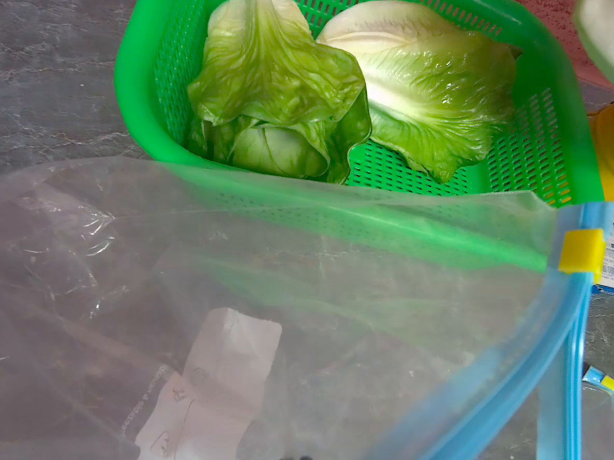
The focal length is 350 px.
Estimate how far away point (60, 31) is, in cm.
30.6
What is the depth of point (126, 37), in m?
0.207
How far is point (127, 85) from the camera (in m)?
0.198
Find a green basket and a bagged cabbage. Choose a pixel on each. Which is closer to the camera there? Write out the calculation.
Green basket: pixel (541, 159), depth ~ 33.3 cm
Bagged cabbage: pixel (275, 94), depth ~ 21.4 cm
Comparison: 21.4 < 33.3
Closer: bagged cabbage
